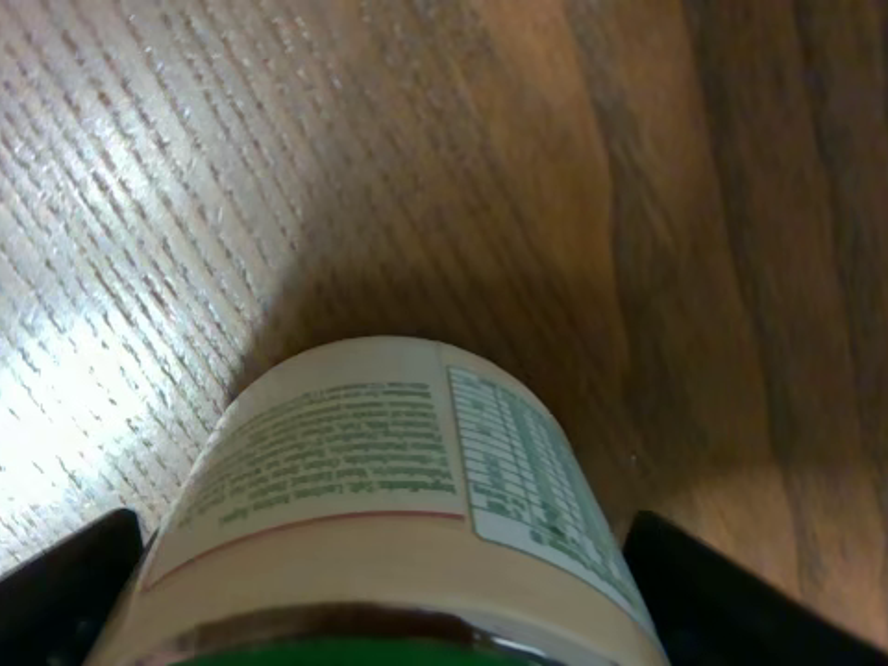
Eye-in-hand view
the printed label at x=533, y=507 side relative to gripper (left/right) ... Right
